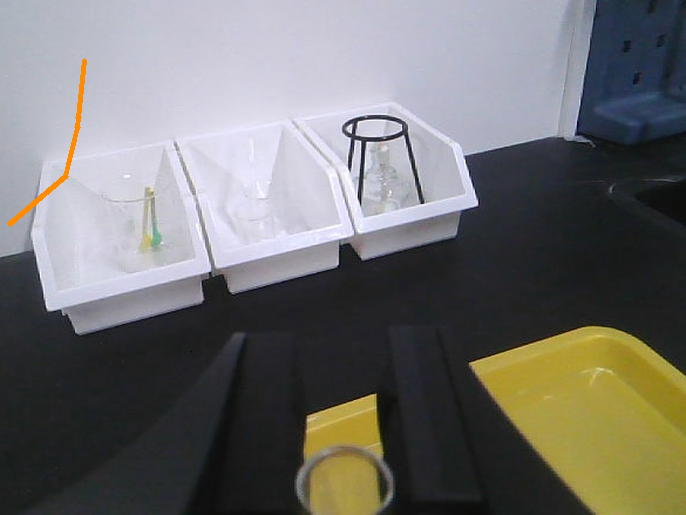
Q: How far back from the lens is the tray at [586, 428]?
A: around 46.9 cm
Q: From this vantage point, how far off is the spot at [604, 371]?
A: around 51.5 cm
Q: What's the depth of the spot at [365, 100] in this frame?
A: around 81.1 cm
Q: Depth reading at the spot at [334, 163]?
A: around 65.0 cm
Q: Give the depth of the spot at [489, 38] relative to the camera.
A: around 83.2 cm
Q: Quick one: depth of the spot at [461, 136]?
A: around 90.3 cm
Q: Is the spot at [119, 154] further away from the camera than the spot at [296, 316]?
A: yes
